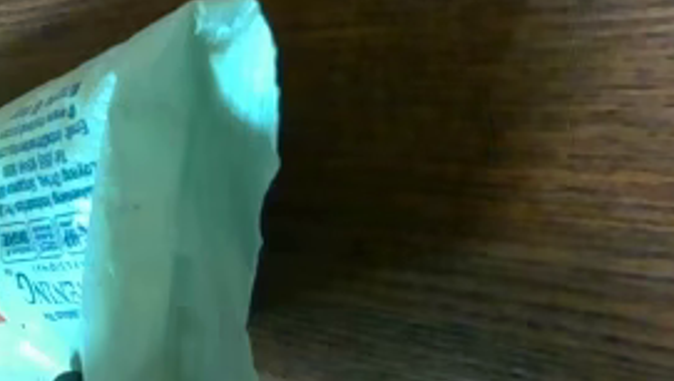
| depth reading for point x=665, y=98 | 7 cm |
| point x=483, y=150 distance from lens | 8 cm |
| point x=501, y=217 depth estimate | 9 cm |
